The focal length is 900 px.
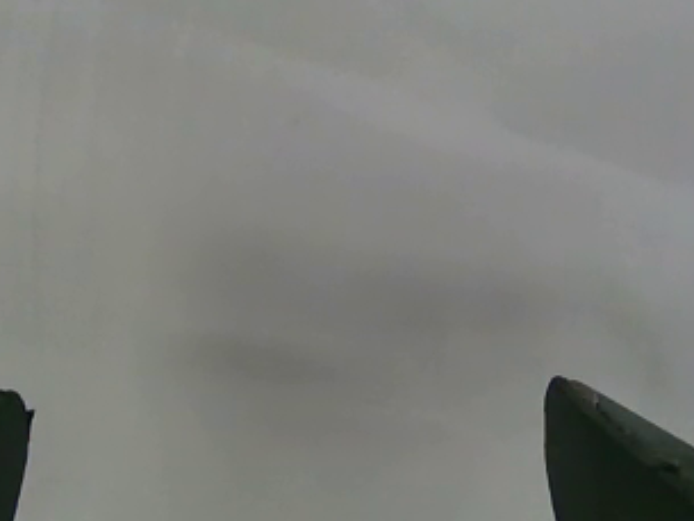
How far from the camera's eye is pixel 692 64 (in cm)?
19.3

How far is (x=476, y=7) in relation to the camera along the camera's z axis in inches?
7.44

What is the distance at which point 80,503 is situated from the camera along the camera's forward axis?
0.21 m

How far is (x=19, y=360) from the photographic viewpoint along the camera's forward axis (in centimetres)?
20.6

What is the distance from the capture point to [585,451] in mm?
130

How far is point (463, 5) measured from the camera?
18.9cm

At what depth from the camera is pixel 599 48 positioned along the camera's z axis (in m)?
0.19

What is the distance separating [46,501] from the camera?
0.21 metres
